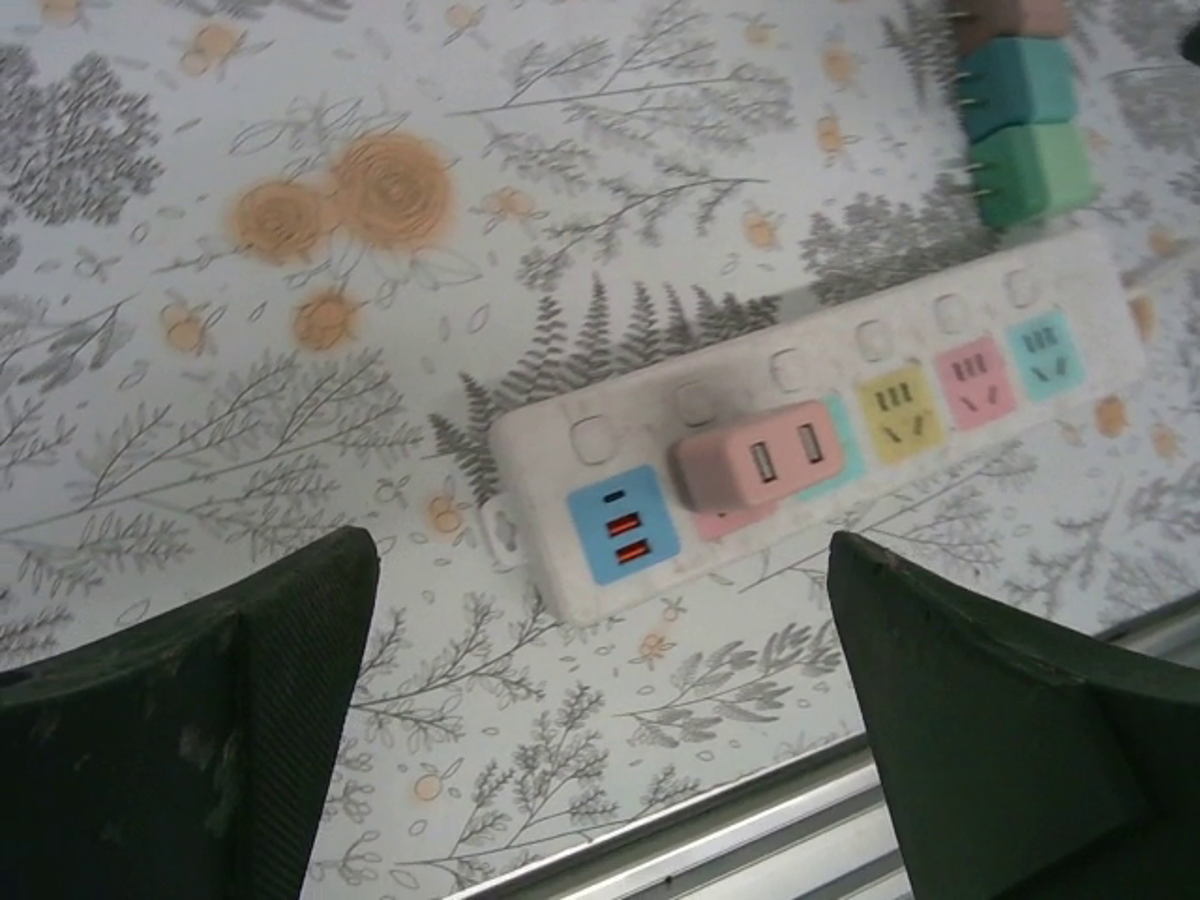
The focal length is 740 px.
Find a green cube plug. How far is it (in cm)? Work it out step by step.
Location: (1034, 169)
Edge pixels: (1021, 129), (1042, 216)
Size in pixels = sqrt((1042 - 1021)^2 + (216 - 129)^2) = 89 px
Physical size: about 4.1 cm
Depth = focal length * physical size / size in pixels = 740 * 4.1 / 89 = 34.1 cm
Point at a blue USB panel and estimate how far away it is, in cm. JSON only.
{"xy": [619, 529], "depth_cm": 25.7}
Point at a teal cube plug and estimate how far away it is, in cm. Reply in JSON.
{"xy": [1017, 85], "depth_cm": 33.6}
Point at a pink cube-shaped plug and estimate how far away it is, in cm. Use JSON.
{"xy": [760, 456], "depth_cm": 22.4}
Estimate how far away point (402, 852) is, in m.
0.254
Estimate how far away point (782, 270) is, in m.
0.319
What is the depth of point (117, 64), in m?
0.249
